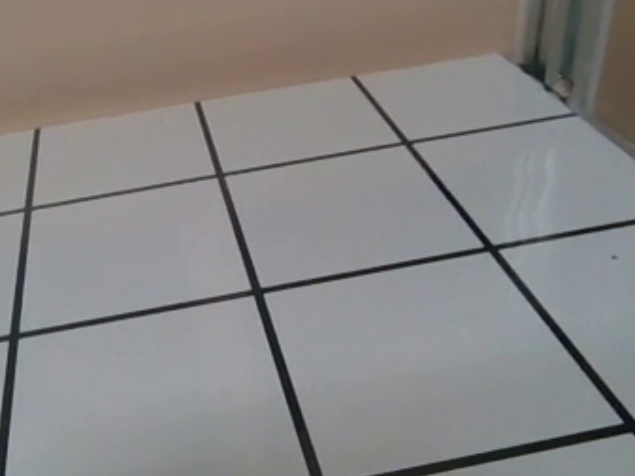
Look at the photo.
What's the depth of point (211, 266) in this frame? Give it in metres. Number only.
0.320
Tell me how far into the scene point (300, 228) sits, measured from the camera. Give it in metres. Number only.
0.341
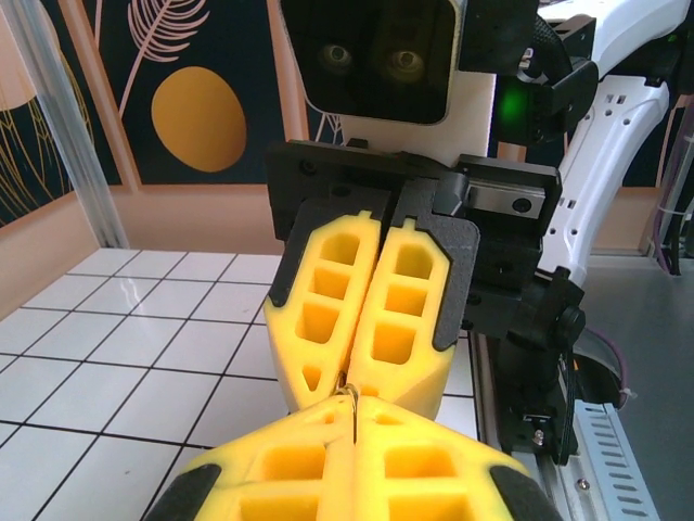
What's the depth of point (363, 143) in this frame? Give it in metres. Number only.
0.154
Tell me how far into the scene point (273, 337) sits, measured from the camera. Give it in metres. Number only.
0.114
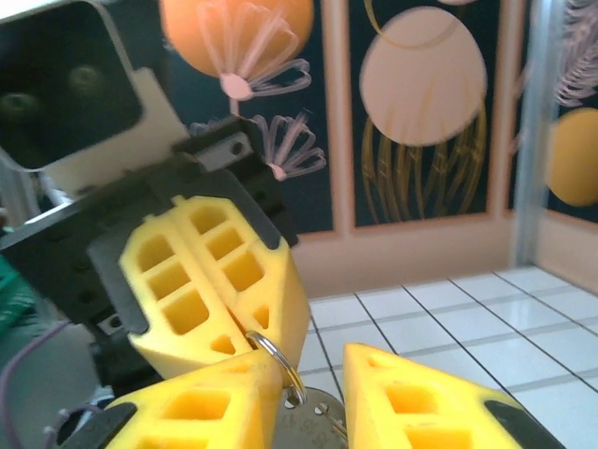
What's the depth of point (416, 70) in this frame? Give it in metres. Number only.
0.712
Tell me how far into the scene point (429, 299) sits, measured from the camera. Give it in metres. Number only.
0.685
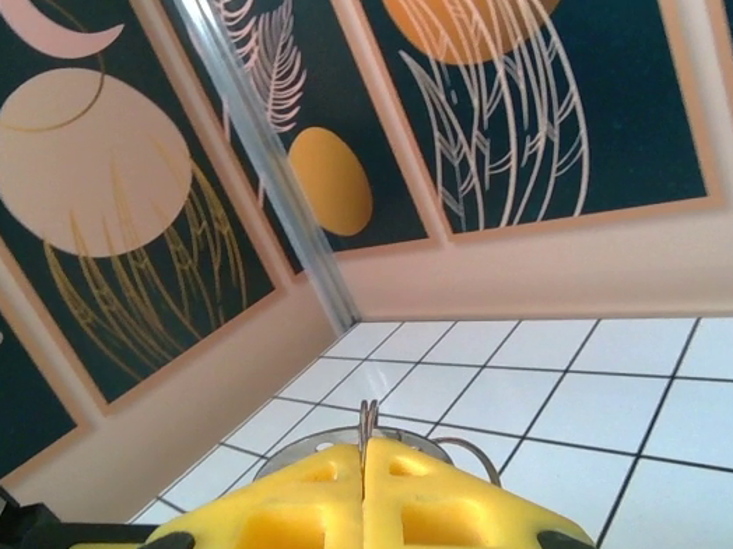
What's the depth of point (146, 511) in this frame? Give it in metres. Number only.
0.650
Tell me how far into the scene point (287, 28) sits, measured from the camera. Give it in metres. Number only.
0.758
